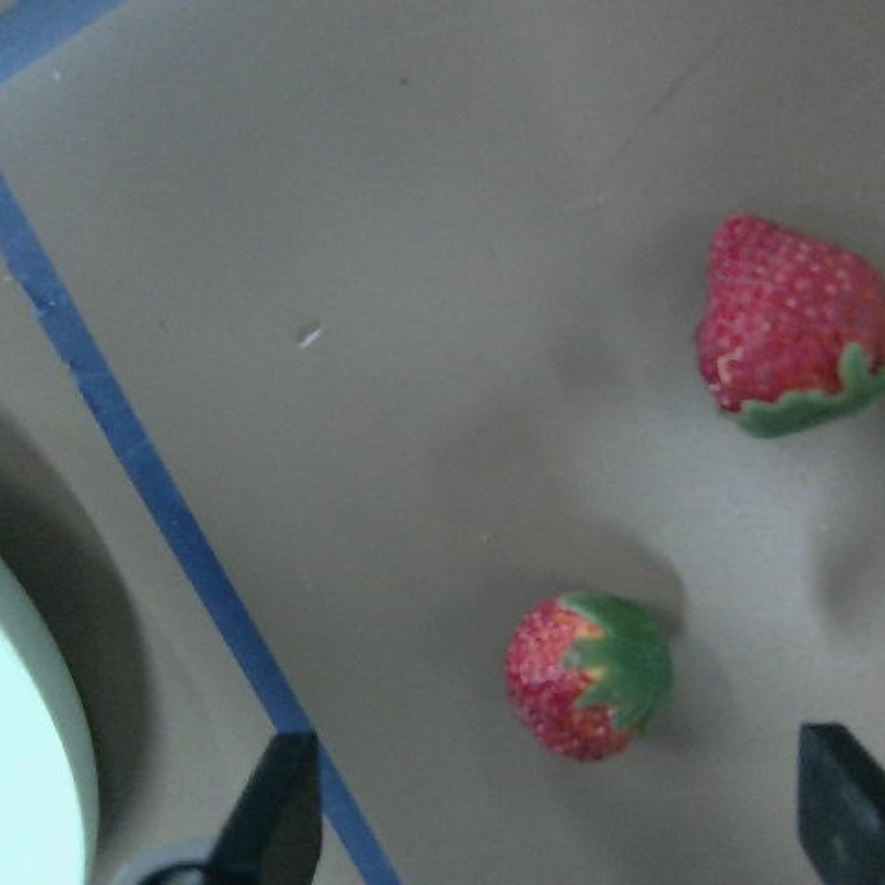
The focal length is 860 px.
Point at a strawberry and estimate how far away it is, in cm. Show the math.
Pixel: (801, 336)
Endpoints: (759, 435), (830, 243)
Size in pixels = √((830 - 759)² + (435 - 243)²) = 205 px
Actual size ≈ 3.1 cm
Distance = focal length × actual size / size in pixels = 860 × 3.1 / 205 = 13.0 cm
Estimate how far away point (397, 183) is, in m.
0.16
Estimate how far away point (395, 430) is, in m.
0.17
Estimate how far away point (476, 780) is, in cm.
20.1
